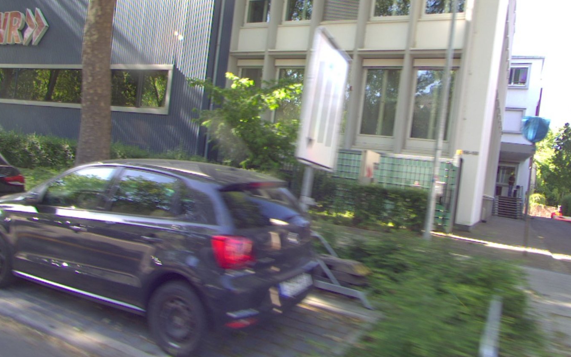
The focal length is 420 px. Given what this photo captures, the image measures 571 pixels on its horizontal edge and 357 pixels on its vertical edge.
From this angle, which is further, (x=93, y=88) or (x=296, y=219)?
(x=93, y=88)

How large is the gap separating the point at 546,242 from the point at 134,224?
15.3m

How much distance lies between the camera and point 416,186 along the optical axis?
12015mm

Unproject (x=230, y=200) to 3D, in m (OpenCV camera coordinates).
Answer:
(-0.44, 0.18, 3.45)

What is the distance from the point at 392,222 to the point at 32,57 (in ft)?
65.8

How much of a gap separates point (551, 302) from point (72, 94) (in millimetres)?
20644

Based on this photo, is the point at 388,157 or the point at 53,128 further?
the point at 53,128

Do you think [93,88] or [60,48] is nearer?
[93,88]

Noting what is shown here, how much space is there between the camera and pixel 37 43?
21363 millimetres

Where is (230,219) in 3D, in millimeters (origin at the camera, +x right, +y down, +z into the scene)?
(-425, 312, 3324)

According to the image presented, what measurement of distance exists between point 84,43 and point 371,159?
7281 millimetres

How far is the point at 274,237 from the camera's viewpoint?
3.38 metres

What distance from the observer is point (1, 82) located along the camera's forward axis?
74.5 feet

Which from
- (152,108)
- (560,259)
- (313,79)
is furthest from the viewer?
(152,108)

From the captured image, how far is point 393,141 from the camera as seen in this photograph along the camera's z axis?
14442 mm

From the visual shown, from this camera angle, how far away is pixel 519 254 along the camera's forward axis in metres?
10.0

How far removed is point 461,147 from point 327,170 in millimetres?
8934

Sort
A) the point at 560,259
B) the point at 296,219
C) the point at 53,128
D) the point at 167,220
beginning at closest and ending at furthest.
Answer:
the point at 167,220 → the point at 296,219 → the point at 560,259 → the point at 53,128

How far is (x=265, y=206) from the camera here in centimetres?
365

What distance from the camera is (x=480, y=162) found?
13216 millimetres

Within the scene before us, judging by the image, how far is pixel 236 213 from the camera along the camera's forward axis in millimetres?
3233

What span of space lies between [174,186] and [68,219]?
1049mm

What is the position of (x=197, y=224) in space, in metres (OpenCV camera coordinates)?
(-0.69, 0.35, 3.35)
